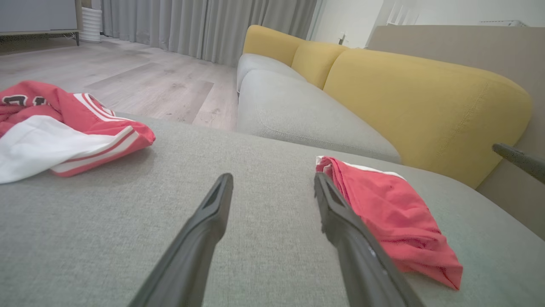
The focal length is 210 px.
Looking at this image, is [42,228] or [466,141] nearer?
[42,228]

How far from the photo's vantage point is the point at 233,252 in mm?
188

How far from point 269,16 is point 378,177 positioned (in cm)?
364.0

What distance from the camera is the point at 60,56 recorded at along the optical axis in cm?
166.1

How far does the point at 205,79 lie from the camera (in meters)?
2.243

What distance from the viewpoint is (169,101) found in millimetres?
1450

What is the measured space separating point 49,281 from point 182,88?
1.877 metres

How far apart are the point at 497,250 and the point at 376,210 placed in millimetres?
266

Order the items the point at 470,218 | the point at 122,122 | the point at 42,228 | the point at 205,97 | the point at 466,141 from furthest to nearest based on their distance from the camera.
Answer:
1. the point at 205,97
2. the point at 466,141
3. the point at 470,218
4. the point at 122,122
5. the point at 42,228

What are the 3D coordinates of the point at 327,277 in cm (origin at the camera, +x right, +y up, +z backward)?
(5.1, -10.7, -19.3)

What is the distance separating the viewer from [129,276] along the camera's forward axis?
151 mm

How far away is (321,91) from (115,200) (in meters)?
1.288

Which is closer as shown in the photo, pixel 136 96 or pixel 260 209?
pixel 260 209

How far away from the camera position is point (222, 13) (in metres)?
3.039

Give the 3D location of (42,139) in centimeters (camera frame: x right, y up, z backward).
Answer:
(-24.8, 2.5, -21.0)

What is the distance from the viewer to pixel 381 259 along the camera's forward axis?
61 millimetres

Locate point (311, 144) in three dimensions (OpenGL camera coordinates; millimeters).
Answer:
(117, 58, -637)

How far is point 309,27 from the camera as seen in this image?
3259mm

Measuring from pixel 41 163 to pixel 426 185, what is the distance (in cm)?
61.1

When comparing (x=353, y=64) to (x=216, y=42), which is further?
(x=216, y=42)

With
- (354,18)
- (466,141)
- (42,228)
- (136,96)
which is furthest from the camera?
(354,18)

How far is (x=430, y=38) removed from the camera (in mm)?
1122

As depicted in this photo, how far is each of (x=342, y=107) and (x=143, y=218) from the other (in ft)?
3.341
